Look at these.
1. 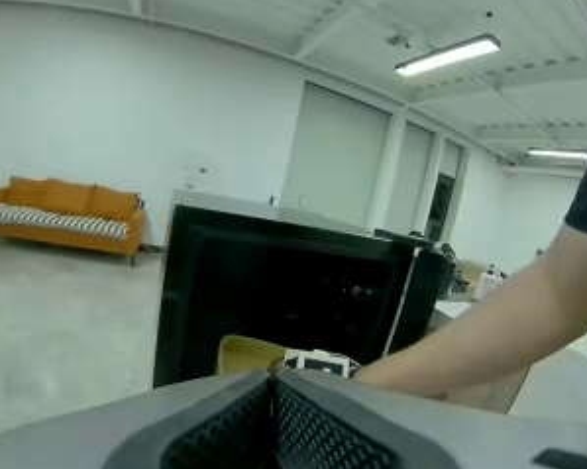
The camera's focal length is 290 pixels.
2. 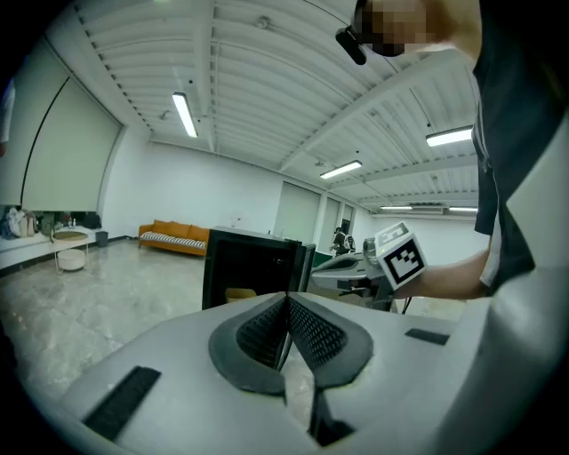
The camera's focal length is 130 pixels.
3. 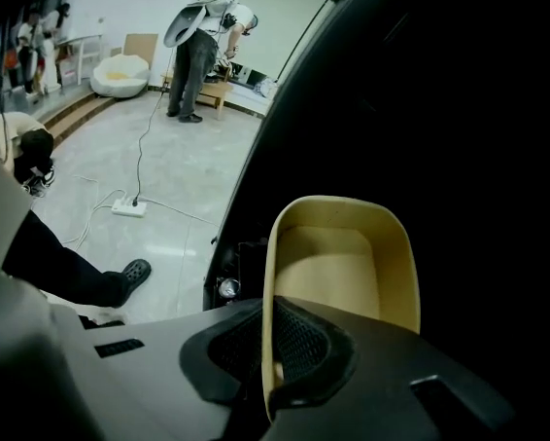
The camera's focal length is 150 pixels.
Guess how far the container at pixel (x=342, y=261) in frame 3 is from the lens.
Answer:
14cm
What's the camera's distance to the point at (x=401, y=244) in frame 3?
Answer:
12cm
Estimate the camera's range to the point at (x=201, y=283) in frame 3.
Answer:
71cm
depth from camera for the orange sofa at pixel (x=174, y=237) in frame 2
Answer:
277cm
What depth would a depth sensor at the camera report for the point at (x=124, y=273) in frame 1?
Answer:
271cm
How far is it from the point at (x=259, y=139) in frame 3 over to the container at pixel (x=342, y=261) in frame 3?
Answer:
14cm
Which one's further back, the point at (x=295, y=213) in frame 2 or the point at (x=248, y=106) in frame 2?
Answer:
the point at (x=295, y=213) in frame 2
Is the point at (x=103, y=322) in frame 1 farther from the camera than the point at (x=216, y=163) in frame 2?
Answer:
nope
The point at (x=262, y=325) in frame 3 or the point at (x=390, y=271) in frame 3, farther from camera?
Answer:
the point at (x=390, y=271) in frame 3
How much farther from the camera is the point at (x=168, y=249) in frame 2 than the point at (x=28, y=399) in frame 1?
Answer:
157cm
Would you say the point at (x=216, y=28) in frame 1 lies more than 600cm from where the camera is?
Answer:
nope
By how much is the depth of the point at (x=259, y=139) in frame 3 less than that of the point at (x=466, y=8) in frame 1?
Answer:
196cm
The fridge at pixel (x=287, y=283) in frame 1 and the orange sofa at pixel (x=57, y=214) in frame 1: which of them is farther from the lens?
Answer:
the orange sofa
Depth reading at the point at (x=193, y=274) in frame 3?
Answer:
72cm
